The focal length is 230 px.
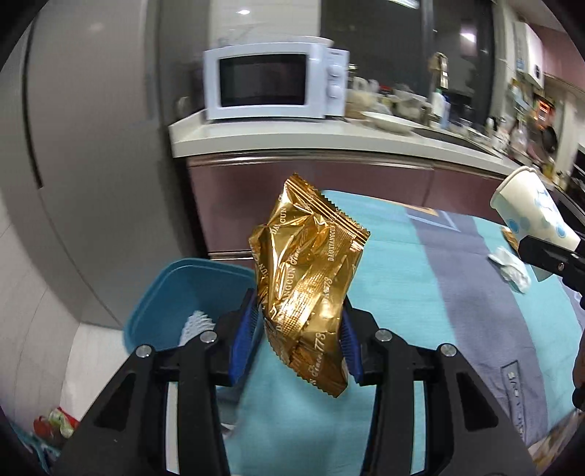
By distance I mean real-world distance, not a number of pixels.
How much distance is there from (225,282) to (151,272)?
1.314ft

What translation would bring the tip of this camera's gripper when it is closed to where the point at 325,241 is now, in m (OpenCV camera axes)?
(0.016, -0.032, -0.014)

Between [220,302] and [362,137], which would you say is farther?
[362,137]

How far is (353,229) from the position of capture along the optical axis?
120 mm

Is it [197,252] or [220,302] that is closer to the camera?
[220,302]

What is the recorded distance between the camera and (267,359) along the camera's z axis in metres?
0.189

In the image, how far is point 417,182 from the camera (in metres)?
0.609

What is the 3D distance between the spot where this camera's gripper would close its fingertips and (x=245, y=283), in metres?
0.228

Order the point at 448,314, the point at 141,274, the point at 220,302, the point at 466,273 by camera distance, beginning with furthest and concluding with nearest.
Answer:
the point at 141,274
the point at 220,302
the point at 466,273
the point at 448,314

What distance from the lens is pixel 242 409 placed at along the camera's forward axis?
0.150 meters

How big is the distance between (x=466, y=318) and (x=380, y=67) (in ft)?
4.179

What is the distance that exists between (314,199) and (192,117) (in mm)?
613

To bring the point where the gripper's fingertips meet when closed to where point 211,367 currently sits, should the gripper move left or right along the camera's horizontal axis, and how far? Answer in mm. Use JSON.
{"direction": "left", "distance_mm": 28}

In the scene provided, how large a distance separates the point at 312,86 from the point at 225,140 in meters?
0.301

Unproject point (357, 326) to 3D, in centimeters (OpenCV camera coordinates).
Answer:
(2.5, 3.6, 8.3)

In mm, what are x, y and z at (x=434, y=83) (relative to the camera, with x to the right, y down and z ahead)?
(706, -773, 768)

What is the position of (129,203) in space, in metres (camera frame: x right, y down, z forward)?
(-0.407, -0.081, 0.442)

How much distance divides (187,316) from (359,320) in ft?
1.267

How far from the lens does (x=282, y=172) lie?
0.549 meters

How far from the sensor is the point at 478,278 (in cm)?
25.9

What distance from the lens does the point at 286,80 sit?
54.2 centimetres

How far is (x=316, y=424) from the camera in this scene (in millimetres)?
136

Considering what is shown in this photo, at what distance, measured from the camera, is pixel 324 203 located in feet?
0.421

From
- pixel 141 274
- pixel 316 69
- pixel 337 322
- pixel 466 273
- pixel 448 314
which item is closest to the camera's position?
pixel 337 322

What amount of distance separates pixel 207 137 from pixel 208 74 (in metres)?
0.266

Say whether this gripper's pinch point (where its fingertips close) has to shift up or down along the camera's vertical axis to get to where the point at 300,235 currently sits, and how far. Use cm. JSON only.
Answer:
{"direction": "up", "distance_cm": 3.6}
